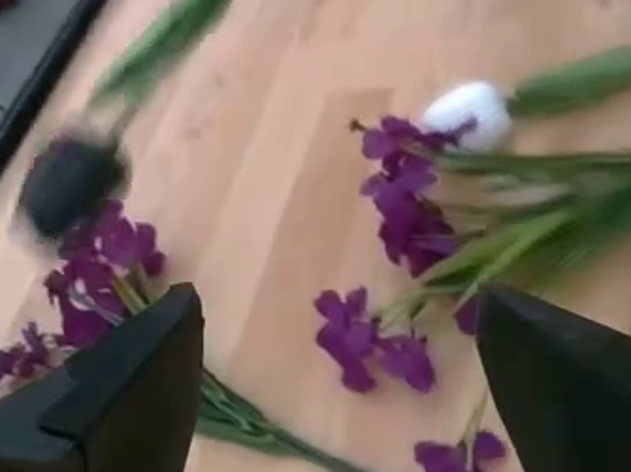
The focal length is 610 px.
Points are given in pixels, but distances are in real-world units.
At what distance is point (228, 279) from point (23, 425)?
30.3cm

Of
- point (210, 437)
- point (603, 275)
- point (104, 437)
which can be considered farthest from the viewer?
point (210, 437)

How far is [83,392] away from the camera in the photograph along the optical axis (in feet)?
0.22

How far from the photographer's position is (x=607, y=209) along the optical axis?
270 mm

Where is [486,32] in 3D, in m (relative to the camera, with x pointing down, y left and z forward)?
(-0.127, -0.106, 0.381)

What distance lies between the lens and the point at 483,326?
10.6cm

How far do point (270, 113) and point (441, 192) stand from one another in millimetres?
147

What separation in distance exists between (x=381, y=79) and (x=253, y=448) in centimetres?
23.8

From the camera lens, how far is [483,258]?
0.28 meters

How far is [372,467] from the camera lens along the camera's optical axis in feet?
0.91

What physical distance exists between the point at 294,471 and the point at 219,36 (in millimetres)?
351

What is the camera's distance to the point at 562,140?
0.32 m

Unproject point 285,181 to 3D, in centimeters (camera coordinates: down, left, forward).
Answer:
(-3.5, 2.0, 38.4)

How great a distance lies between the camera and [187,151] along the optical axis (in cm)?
43.6

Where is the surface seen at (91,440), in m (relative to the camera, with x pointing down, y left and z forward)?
(0.021, 0.023, 0.061)

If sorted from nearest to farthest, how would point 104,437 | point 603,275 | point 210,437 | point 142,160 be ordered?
point 104,437
point 603,275
point 210,437
point 142,160

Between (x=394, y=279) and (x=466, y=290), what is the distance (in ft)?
0.16

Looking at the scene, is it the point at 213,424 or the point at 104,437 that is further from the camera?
the point at 213,424

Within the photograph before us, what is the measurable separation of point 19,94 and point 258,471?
43.6 cm

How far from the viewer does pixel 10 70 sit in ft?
8.25

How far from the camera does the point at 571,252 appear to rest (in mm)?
273

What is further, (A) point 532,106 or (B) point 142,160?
(B) point 142,160

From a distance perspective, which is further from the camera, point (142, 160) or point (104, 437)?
point (142, 160)
